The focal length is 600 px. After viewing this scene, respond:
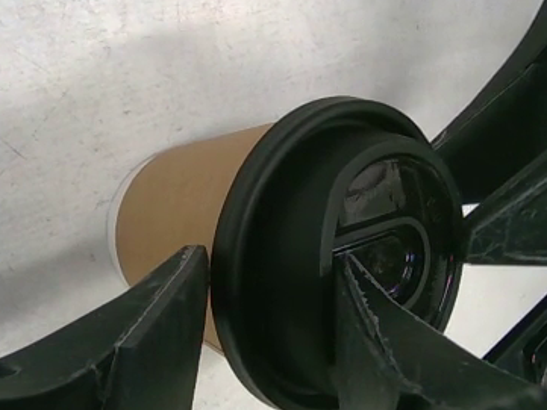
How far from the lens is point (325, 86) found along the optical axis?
288mm

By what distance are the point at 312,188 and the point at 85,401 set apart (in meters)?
0.086

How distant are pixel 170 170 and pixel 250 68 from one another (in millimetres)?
79

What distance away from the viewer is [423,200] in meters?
0.166

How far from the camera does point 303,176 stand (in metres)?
0.145

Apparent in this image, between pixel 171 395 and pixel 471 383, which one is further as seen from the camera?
pixel 171 395

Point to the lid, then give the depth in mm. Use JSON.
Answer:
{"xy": [305, 265], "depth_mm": 136}

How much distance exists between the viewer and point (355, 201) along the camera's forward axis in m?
0.150

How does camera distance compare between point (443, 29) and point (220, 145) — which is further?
point (443, 29)

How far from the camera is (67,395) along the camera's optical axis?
0.203 ft

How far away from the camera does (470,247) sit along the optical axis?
172 millimetres

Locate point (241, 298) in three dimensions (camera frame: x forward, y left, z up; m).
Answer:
(0.142, 0.007, -0.022)

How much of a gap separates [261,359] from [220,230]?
33mm

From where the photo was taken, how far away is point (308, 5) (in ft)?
0.912

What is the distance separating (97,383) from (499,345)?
394mm

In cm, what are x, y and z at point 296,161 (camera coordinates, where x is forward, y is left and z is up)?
(14.9, -0.6, 1.1)

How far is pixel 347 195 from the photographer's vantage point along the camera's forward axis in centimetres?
14.7

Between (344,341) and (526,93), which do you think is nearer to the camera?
(344,341)
